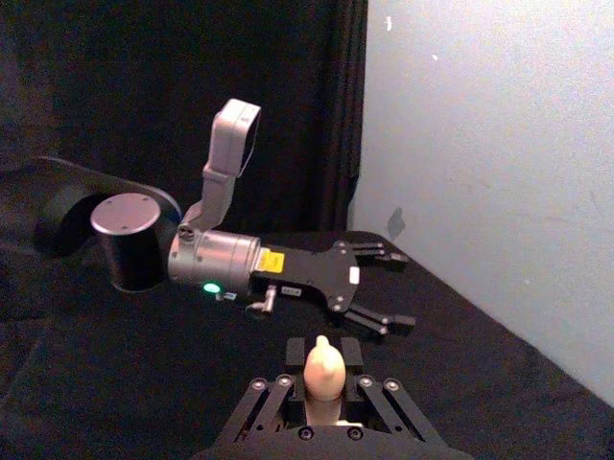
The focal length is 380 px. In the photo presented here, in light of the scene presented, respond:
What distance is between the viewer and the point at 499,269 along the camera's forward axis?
546mm

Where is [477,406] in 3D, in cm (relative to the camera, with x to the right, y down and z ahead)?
(17.6, 18.1, 38.2)

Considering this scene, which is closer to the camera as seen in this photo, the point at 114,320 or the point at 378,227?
the point at 114,320

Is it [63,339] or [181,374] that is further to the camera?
[63,339]

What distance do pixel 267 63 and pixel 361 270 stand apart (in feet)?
1.711

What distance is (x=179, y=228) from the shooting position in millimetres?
324

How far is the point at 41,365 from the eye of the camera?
390 millimetres

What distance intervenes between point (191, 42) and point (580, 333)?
0.841 m

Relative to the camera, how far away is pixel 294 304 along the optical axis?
21.73 inches

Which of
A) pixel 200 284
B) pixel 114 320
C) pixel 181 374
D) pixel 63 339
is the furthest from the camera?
pixel 114 320

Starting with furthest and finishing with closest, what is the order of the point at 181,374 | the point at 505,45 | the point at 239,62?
the point at 239,62 → the point at 505,45 → the point at 181,374

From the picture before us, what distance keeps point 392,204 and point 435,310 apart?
0.307m

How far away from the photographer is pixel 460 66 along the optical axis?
0.603 m

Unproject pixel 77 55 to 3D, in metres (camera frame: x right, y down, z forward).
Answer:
(-0.444, -0.342, 0.730)

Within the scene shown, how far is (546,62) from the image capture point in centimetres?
46.0

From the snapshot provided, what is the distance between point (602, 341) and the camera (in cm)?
41.1

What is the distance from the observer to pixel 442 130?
0.651 meters

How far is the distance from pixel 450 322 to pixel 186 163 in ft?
2.124

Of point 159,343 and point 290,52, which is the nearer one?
point 159,343

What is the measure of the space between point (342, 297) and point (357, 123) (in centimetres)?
68.8

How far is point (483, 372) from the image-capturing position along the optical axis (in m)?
0.434

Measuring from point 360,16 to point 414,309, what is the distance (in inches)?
27.17

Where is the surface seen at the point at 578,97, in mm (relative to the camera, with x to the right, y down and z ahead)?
(312, -151, 425)
